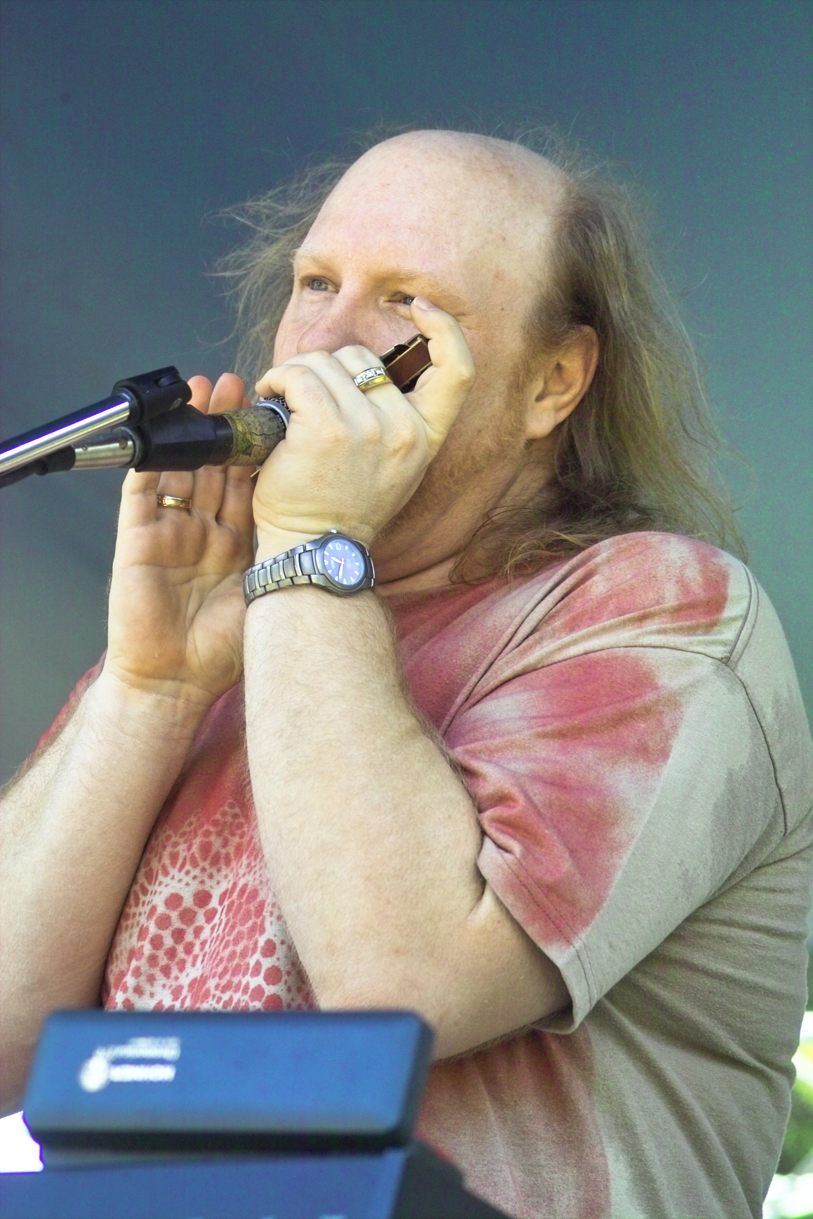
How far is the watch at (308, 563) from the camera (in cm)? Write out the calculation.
Edge pixels: (244, 573), (372, 562)
Physical size ≈ 7.4 cm
Apparent size = √((372 - 244)² + (573 - 562)²) = 128 px
Focal length ≈ 6040 px
Distance from the camera = focal length · physical size / apparent size = 6040 · 7.4 / 128 = 349.2 cm
